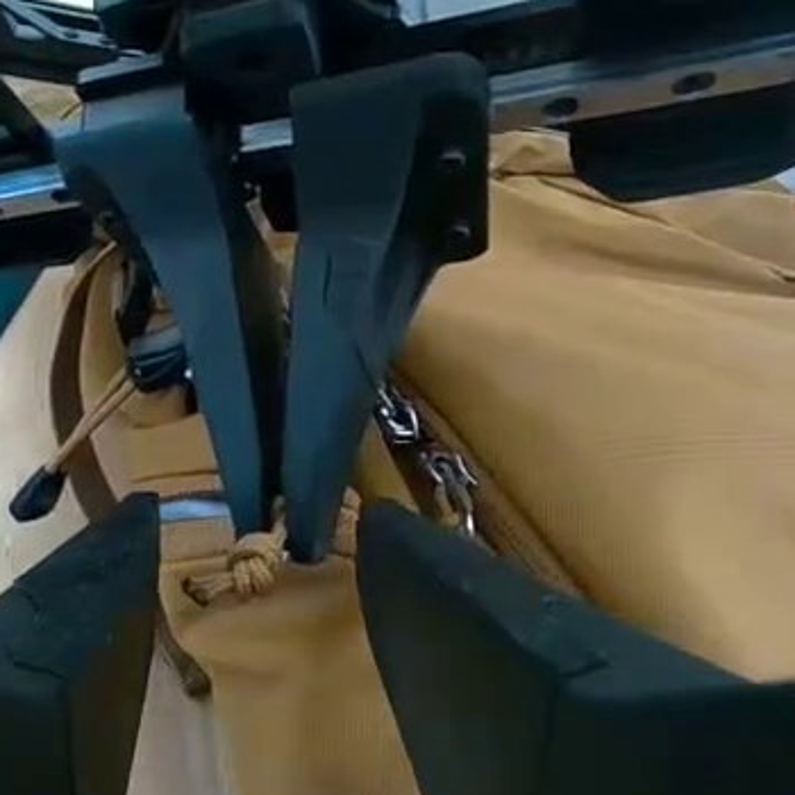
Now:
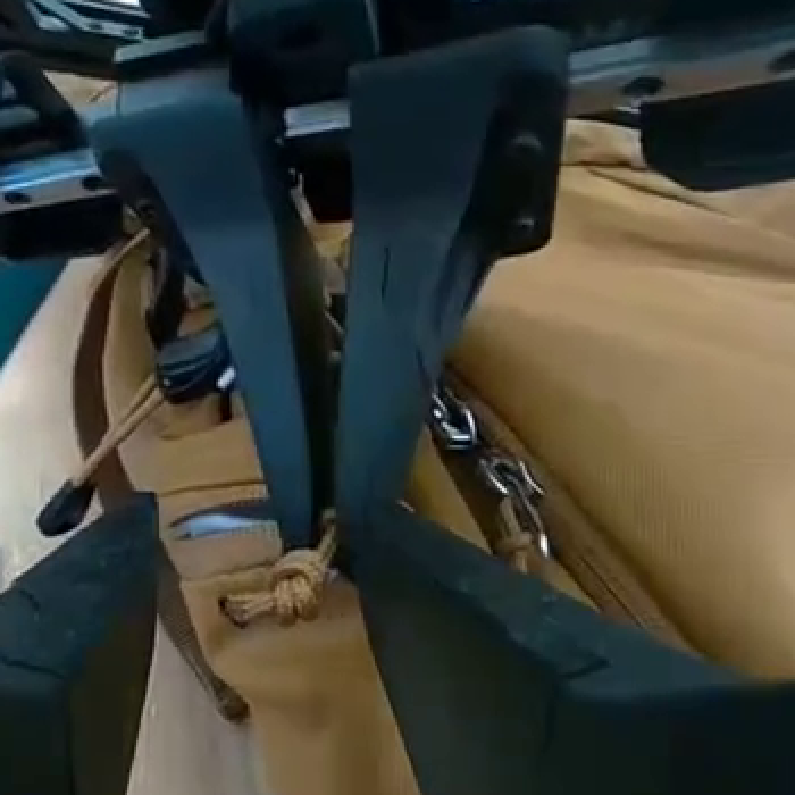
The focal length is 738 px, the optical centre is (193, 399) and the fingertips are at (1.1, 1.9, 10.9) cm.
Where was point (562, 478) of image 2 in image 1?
[493, 470]
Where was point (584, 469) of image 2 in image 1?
[513, 463]
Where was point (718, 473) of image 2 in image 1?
[629, 470]
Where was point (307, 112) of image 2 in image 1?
[260, 129]
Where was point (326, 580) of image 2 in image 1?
[280, 561]
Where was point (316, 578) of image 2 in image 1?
[272, 558]
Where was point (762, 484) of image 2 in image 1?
[676, 482]
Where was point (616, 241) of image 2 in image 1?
[564, 249]
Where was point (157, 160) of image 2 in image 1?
[118, 175]
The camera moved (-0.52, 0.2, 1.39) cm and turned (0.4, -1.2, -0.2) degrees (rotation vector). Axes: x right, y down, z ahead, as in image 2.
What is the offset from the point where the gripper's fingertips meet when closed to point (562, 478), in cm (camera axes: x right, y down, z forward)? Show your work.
Same point in image 1: (493, 470)
Lens distortion: small
Without the rotation = (493, 470) rotated by (-0.4, 1.2, 0.2) degrees = (511, 477)
Disparity in x = 511 - 562 = -51 px
Pixels from centre = 511 - 193 = 318 px
Depth = (focal length * move right - pixels from centre * move ahead) / disparity = (738 * (-0.52) - 318 * 1.39) / (-51) = (-383.76 - 442.02) / (-51) = -825.78 / (-51) = 16.2 cm
Right of the camera = (x - centre x) * depth / focal length = (562 - 193) * 16.2 / 738 = 8.1 cm
Down from the camera = (y - centre y) * depth / focal length = (478 - 399) * 16.2 / 738 = 1.7 cm
Offset = (right, down, depth) - fingertips = (8.1, 1.7, 16.2) - (1.1, 1.9, 10.9) = (7.0, -0.2, 5.3) cm
Between the fingers? no
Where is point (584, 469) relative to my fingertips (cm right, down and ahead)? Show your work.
Same point in image 1: (513, 463)
Lens distortion: small
Without the rotation = (513, 463) rotated by (-0.4, 1.2, 0.2) degrees = (532, 470)
Disparity in x = 532 - 584 = -52 px
Pixels from centre = 532 - 193 = 339 px
Depth = (focal length * move right - pixels from centre * move ahead) / disparity = (738 * (-0.52) - 339 * 1.39) / (-52) = (-383.76 - 471.21) / (-52) = -854.97 / (-52) = 16.4 cm
Right of the camera = (x - centre x) * depth / focal length = (584 - 193) * 16.4 / 738 = 8.7 cm
Down from the camera = (y - centre y) * depth / focal length = (469 - 399) * 16.4 / 738 = 1.6 cm
Offset = (right, down, depth) - fingertips = (8.7, 1.6, 16.4) - (1.1, 1.9, 10.9) = (7.6, -0.3, 5.5) cm
Between the fingers? no
